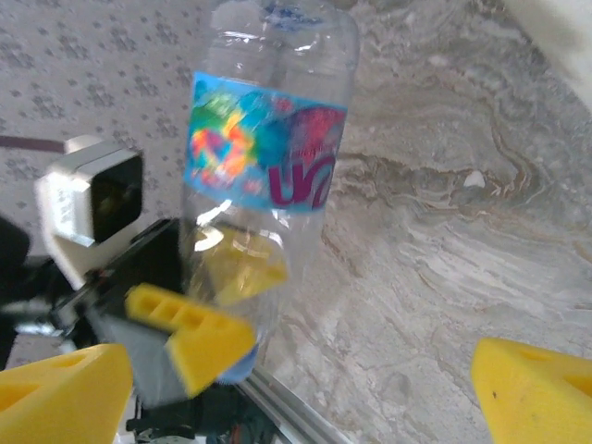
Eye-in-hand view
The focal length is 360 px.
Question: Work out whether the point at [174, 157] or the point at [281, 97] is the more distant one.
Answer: point at [174, 157]

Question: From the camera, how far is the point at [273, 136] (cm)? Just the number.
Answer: 14.2

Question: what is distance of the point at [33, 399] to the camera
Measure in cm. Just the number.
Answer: 6.4

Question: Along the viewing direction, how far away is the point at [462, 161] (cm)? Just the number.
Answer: 37.4

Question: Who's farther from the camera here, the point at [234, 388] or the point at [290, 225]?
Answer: point at [234, 388]

